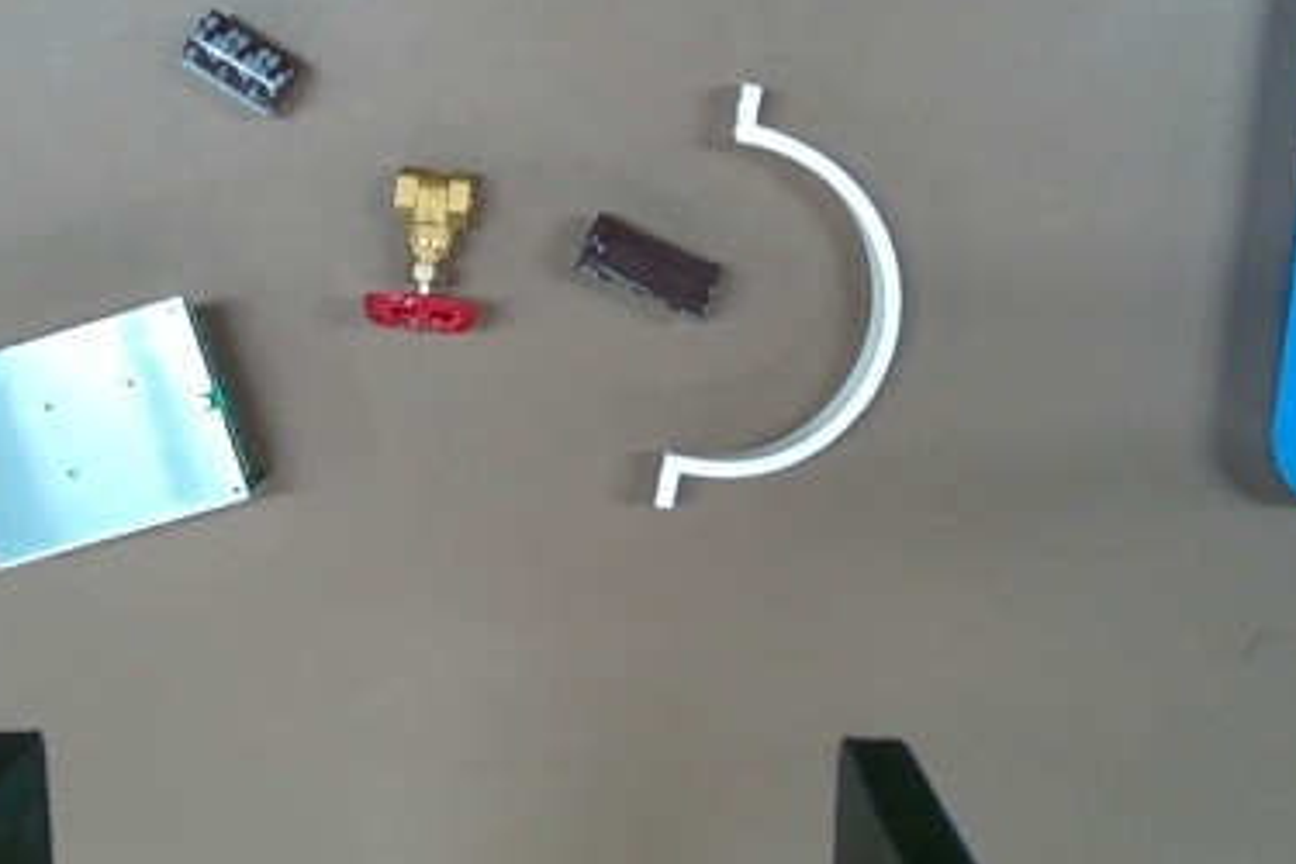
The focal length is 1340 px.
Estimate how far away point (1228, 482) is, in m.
0.634
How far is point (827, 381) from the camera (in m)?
0.635
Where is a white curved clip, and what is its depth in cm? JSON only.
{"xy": [886, 292], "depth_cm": 60.5}
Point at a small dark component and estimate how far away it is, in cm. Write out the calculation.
Pixel: (627, 257)
Edge pixels: (585, 240), (712, 292)
Apparent size = √((712 − 585)² + (292 − 240)²) = 137 px
Physical size ≈ 6.3 cm
Depth = focal length × physical size / apparent size = 1340 × 6.3 / 137 = 61.6 cm
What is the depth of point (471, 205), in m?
0.629
